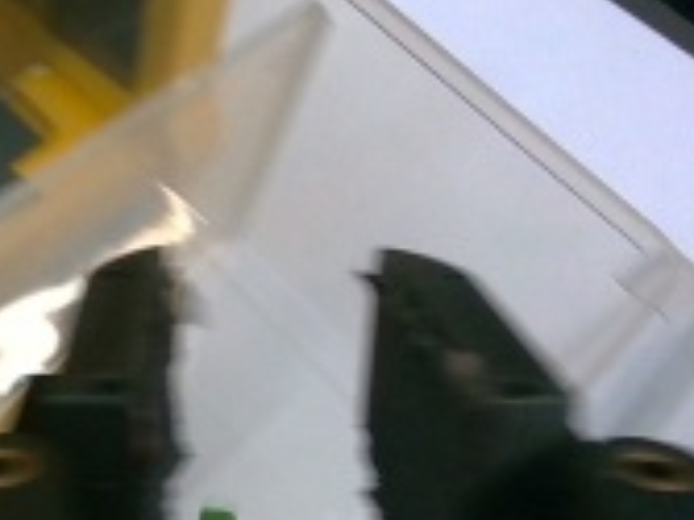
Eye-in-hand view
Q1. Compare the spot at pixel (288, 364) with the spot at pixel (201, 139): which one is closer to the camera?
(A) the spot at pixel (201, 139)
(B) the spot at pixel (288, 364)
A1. (A)

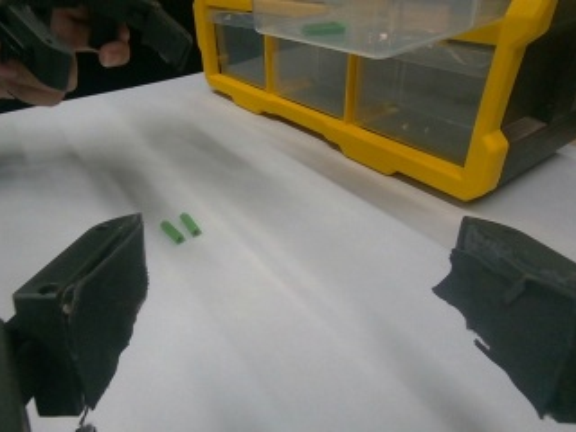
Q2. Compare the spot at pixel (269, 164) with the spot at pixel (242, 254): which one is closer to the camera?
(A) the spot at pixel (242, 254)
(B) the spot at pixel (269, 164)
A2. (A)

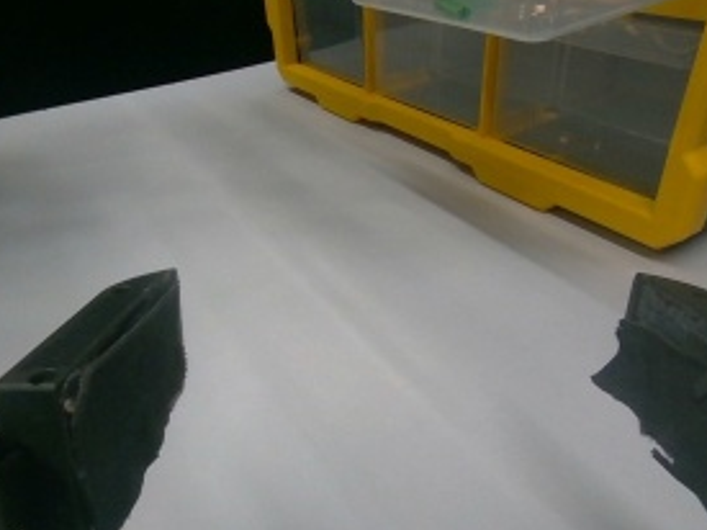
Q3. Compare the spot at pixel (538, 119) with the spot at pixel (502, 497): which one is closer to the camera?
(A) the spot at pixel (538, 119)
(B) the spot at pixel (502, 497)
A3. (B)

